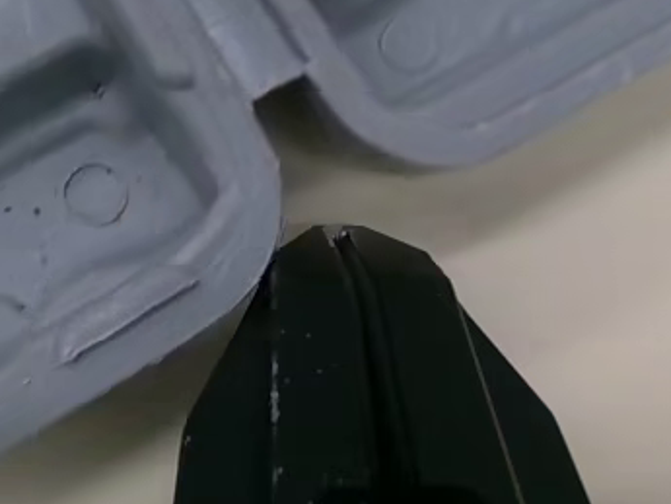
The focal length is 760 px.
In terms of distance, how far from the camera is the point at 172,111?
0.080 m

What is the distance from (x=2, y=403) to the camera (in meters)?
0.071

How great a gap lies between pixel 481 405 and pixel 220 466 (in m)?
0.022

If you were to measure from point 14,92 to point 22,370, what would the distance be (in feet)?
0.114

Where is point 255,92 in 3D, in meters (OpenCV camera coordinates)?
(-0.009, -0.017, 0.081)

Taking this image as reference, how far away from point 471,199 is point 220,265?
0.144 feet

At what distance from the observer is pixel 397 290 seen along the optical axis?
0.079 meters

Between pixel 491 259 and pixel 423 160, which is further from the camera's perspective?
pixel 491 259

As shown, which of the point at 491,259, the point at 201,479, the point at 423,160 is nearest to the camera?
the point at 201,479

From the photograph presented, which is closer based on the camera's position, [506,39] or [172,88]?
[172,88]

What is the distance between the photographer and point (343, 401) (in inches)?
2.55

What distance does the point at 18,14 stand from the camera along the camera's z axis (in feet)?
0.281

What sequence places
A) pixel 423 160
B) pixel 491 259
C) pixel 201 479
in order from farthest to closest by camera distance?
pixel 491 259, pixel 423 160, pixel 201 479

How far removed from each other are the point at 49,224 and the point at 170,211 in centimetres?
1.5

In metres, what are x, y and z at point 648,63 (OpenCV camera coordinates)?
(0.037, -0.022, 0.090)

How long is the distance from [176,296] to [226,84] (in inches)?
0.91

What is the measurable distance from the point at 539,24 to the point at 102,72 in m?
0.062

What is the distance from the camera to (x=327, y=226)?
98 millimetres

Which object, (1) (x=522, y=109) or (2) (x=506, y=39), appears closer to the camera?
(1) (x=522, y=109)

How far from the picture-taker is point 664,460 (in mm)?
109

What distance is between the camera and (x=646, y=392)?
10.9 cm

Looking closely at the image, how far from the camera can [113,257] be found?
0.089 m

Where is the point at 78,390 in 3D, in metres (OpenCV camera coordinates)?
(-0.025, 0.013, 0.072)
